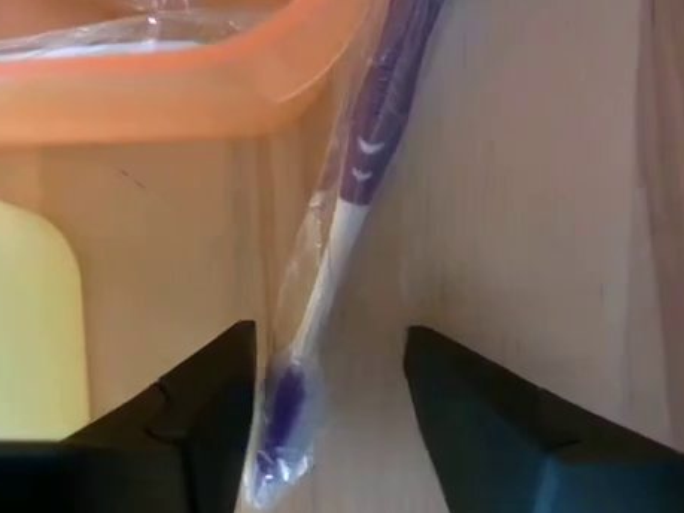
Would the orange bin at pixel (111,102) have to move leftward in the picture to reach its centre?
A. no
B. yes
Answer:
A
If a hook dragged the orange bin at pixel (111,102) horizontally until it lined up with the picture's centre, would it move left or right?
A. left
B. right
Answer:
B
